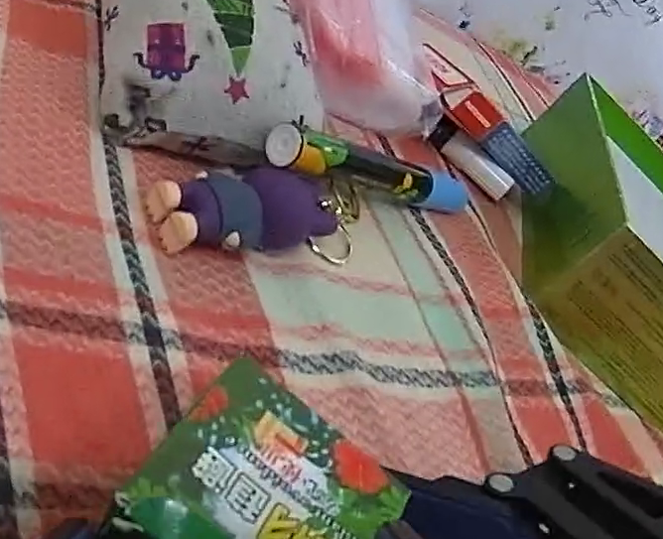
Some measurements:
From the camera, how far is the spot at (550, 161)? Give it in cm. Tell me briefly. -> About 43.0cm from the camera.
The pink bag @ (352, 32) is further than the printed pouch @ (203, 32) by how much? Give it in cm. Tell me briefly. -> Just about 8.4cm.
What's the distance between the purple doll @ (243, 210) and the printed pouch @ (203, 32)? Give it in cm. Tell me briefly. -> It comes to 6.4cm.
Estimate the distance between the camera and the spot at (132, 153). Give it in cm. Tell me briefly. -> 23.9cm, roughly.
